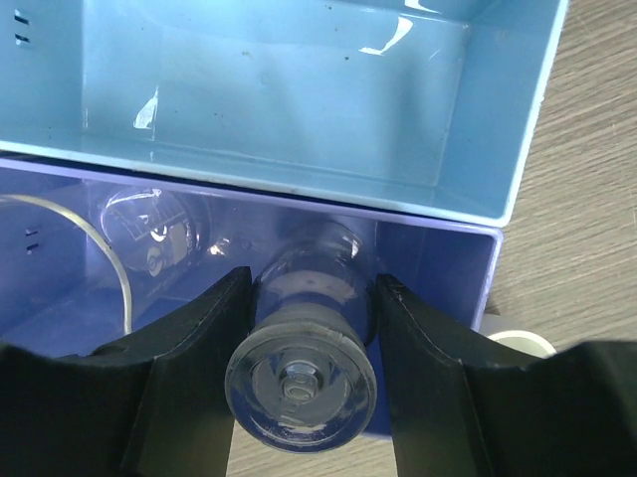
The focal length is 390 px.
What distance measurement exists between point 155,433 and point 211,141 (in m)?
0.134

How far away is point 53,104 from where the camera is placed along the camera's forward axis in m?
0.150

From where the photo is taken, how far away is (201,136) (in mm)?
174

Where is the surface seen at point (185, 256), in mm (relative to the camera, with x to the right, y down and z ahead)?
(-65, 9, 187)

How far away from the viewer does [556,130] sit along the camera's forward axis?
170 mm

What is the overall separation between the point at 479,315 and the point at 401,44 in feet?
0.386

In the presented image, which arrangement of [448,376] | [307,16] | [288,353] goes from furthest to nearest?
1. [307,16]
2. [288,353]
3. [448,376]

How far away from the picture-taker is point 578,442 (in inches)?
1.61

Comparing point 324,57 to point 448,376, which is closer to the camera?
point 448,376

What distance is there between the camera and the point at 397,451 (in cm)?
11.5

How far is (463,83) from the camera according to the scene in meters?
0.161

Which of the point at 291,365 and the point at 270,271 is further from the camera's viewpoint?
the point at 270,271

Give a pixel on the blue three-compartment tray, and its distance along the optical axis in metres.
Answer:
[518,149], 0.101 metres

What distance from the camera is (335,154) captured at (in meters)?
0.174

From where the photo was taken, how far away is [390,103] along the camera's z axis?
0.168 metres

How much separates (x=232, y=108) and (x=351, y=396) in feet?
0.430

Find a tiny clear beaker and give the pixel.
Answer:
[304, 373]

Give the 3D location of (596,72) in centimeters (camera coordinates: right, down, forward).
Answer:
(11.7, -7.1, 16.4)

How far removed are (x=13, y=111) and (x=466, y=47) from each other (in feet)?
0.565
